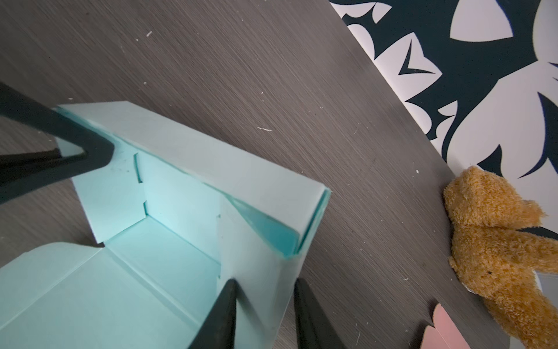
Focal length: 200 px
Roughly how far is point (38, 283) from point (45, 210) in the actual scene?
Options: 3 inches | 2 inches
Answer: 3 inches
Let me know whether point (352, 252) is farther from the camera than 21 inches.
Options: Yes | No
Answer: No
Point (93, 164) is how far from point (318, 12)?
Options: 64 inches | 18 inches | 34 inches
Answer: 18 inches
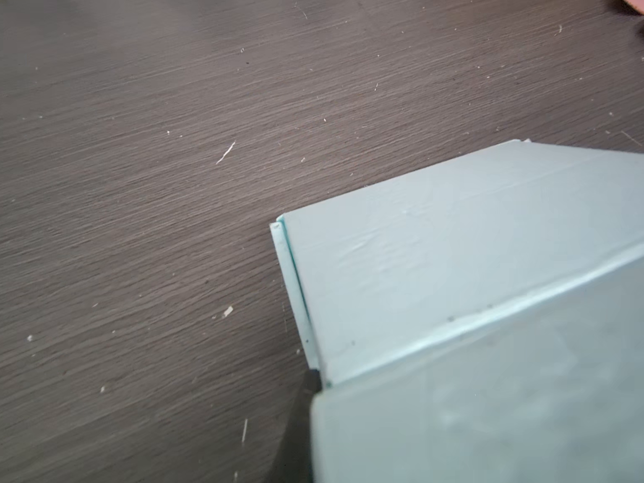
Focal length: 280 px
Roughly how far is point (30, 189) from point (308, 451) in the actual scene?
Options: 11 inches | 7 inches
Answer: 11 inches
Let me know whether point (26, 291) is farther from the camera than 4.1 inches.
Options: No | Yes
Answer: Yes
Point (76, 6) is how far from point (26, 291)?
Options: 13 inches | 25 inches
Answer: 13 inches
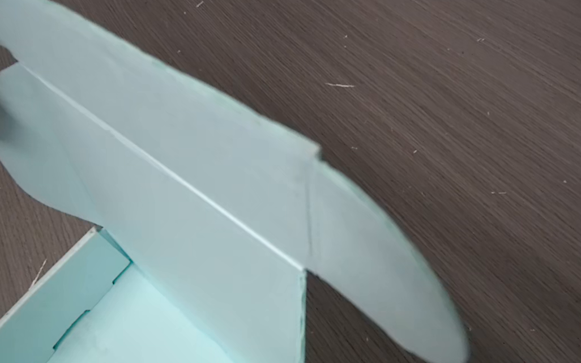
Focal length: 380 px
Roughly how far is point (446, 193) from point (147, 300) in the actual scene?
Options: 8 inches | 15 inches
Answer: 8 inches
Let me know whether point (446, 193) is farther from the camera than 20 inches.
Options: No | Yes
Answer: No
Point (263, 43) is how far from point (504, 340)?
Options: 6 inches | 11 inches
Answer: 11 inches
